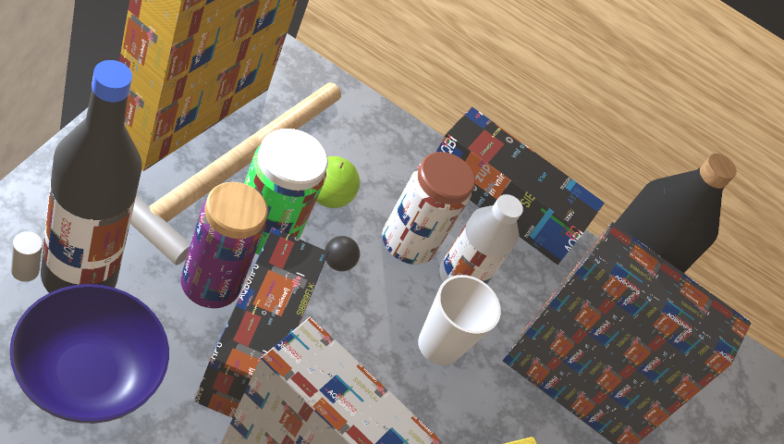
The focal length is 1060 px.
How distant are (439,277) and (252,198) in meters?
0.290

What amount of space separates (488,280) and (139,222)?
393mm

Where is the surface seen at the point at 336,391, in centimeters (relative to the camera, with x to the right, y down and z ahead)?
(-4.4, 13.5, 84.5)

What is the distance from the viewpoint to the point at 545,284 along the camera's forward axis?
127.2 cm

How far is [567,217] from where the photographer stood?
1.250 metres

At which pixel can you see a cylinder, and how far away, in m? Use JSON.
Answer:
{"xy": [26, 256], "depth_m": 1.023}

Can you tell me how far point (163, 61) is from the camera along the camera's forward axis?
1050 mm

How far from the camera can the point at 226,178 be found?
3.920 feet

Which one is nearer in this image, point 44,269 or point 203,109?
point 44,269

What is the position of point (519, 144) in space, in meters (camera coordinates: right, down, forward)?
(0.155, -0.094, 1.295)

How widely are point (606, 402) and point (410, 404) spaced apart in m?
0.210

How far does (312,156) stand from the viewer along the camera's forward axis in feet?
3.572

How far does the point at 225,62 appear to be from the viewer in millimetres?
1154

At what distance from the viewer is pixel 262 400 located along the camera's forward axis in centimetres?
87.5

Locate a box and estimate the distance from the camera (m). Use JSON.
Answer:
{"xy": [261, 317], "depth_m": 1.013}

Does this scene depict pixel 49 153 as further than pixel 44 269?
Yes

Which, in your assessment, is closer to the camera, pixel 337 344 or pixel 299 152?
pixel 337 344

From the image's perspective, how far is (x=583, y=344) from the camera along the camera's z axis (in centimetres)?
110.0

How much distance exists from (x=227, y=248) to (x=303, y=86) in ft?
1.235
